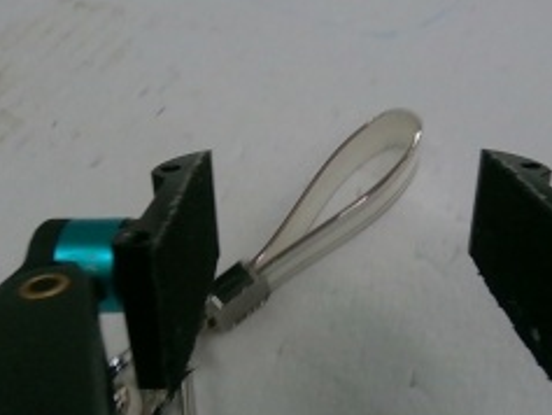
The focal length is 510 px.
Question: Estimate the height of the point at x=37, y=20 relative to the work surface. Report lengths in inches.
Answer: Its height is 0.0 inches.

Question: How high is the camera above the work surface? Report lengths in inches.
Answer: It's 5.6 inches up.

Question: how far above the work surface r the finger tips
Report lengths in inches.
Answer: I'd estimate 1.7 inches.

